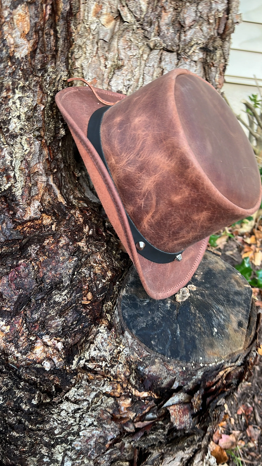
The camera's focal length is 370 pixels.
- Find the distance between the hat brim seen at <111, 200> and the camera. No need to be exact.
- about 407mm
